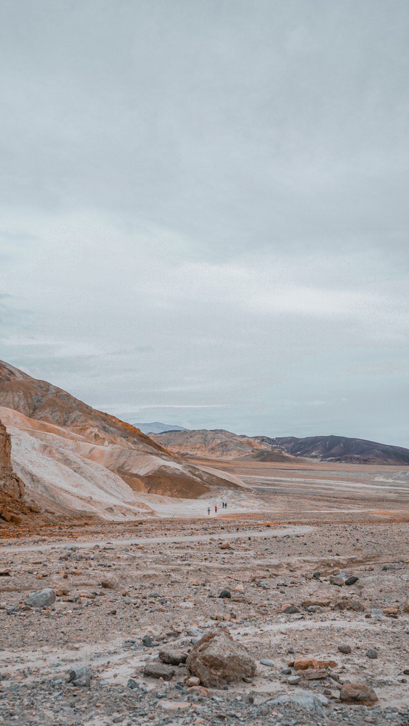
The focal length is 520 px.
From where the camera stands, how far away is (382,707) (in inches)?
219

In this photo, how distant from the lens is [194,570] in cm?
1332

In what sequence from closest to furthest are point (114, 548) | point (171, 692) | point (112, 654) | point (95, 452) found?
point (171, 692) → point (112, 654) → point (114, 548) → point (95, 452)

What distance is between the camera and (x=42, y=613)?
28.2ft

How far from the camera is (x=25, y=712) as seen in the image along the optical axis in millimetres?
5160

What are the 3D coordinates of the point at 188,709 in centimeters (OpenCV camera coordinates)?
(-17, 362, 541)

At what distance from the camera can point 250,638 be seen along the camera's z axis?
7918 millimetres

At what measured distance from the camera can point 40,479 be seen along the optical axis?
31.1 metres

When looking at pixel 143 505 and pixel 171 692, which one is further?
pixel 143 505

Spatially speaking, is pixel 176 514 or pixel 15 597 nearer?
pixel 15 597

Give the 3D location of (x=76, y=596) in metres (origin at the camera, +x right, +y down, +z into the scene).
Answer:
(-2.40, 4.38, 9.71)

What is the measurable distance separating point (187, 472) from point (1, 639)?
58.9 m

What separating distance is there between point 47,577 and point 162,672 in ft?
18.9

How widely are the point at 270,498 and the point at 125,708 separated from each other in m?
55.2

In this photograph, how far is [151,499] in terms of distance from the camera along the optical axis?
4828 cm

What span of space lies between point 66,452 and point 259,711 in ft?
126

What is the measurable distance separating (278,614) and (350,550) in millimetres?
9745

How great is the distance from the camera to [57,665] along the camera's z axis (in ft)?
21.2

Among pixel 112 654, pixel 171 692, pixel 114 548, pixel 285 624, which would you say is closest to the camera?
pixel 171 692

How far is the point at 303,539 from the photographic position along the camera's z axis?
20531 mm

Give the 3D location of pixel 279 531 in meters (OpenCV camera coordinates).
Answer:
(3.46, 7.80, 23.98)

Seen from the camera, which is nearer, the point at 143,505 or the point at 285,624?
the point at 285,624

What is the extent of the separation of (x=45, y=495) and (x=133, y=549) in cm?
1573
